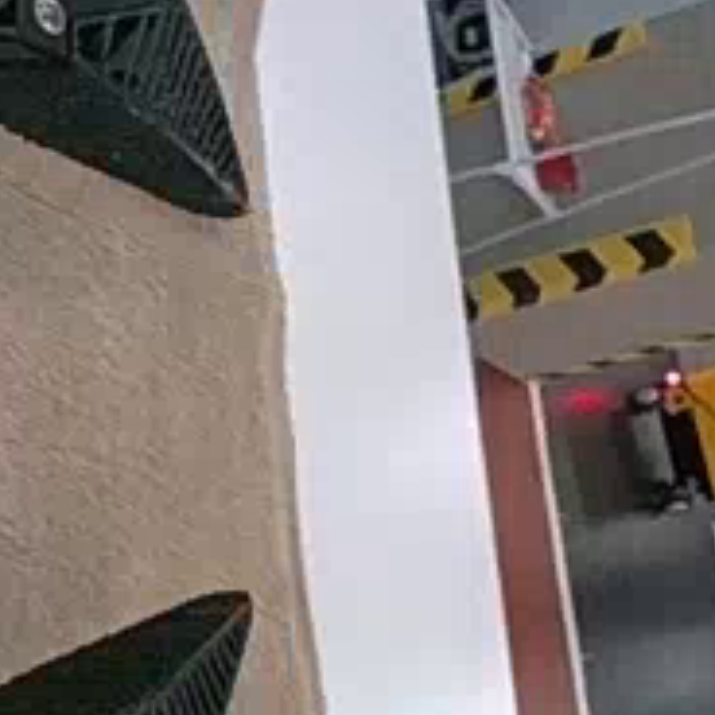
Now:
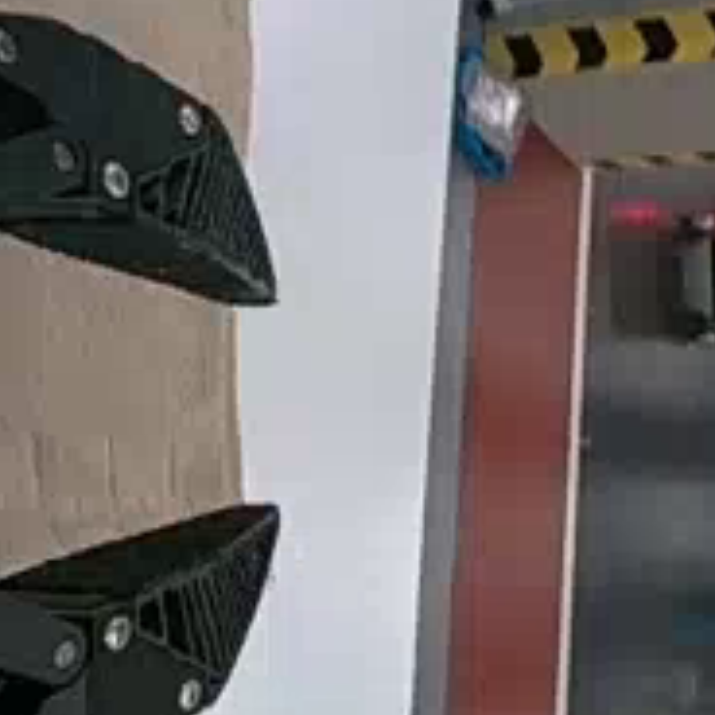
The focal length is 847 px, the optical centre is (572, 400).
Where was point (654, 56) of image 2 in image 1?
[586, 283]
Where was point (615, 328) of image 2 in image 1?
[587, 518]
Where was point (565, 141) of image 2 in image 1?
[509, 364]
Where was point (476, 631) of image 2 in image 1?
out of view
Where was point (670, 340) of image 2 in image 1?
[640, 516]
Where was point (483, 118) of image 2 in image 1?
hidden
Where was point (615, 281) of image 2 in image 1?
[579, 478]
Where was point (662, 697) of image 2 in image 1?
out of view
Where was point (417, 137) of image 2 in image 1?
[485, 654]
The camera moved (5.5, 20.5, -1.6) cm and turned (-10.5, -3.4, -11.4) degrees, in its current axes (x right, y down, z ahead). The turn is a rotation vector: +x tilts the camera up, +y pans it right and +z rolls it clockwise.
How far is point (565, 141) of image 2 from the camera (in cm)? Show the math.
Match in image 1: (509, 364)
Lens distortion: small
Without the rotation = (509, 364) rotated by (10.5, 3.4, 11.4) degrees = (582, 200)
Disparity in y = 200 - 141 = 59 px
Pixels from centre = 200 - 400 = -200 px
Depth = (focal length * move down - pixels from centre * move ahead) / disparity = (847 * 20.5 - (-200) * (-1.6)) / 59 = (17363.5 - 320) / 59 = 17043.5 / 59 = 288.9 cm
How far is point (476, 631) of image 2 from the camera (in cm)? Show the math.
Match in image 1: out of view, so can't triangulate
Depth ~ 263.4 cm
